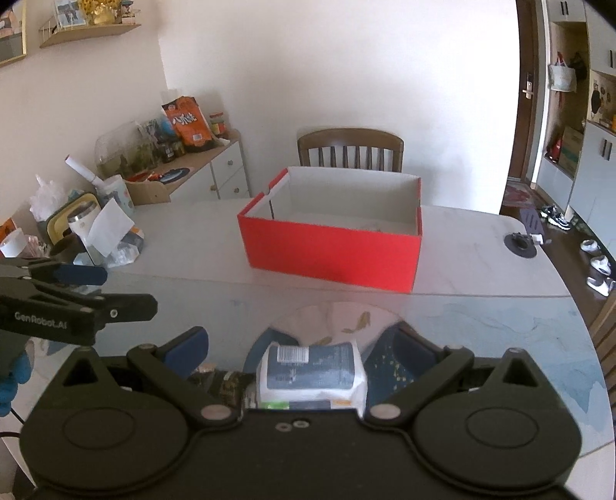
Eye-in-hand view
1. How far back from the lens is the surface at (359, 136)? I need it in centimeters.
111.6 centimeters
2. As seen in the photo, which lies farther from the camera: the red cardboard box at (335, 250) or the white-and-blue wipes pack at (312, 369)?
the red cardboard box
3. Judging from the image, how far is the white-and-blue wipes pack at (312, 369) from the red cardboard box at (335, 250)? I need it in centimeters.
18.6 centimeters
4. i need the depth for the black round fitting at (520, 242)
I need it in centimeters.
47.9 centimeters
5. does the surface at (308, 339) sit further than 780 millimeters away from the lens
no
